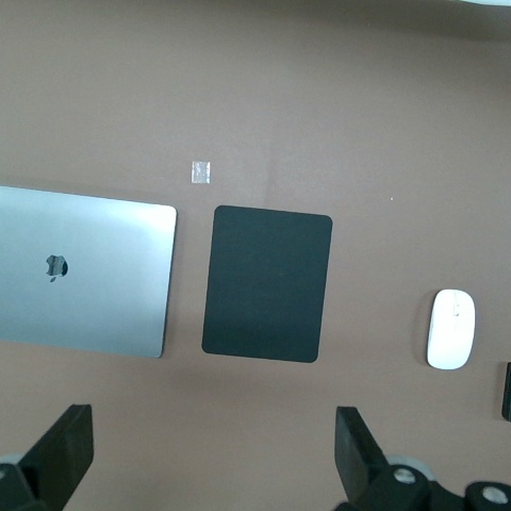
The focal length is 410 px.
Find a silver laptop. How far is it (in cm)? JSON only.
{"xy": [51, 268], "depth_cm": 56.0}
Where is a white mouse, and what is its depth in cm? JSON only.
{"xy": [451, 329], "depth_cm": 56.3}
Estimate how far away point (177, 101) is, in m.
0.56
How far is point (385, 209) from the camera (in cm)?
56.9
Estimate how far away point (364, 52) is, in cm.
55.5
